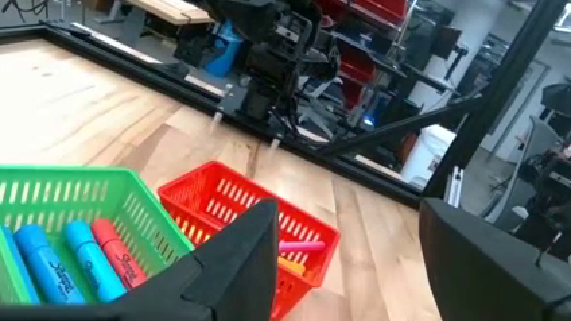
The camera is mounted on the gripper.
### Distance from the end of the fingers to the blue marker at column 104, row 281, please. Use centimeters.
Approx. 24.7 centimeters

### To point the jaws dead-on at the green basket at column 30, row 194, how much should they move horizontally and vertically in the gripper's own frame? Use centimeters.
Left 21.1 centimeters; down 8.2 centimeters

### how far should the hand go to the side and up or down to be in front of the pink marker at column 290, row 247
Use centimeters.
Left 3.4 centimeters; down 18.5 centimeters

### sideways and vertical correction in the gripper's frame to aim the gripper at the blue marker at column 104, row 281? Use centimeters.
Left 15.1 centimeters; down 13.0 centimeters

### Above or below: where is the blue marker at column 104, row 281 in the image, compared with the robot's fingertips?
Below

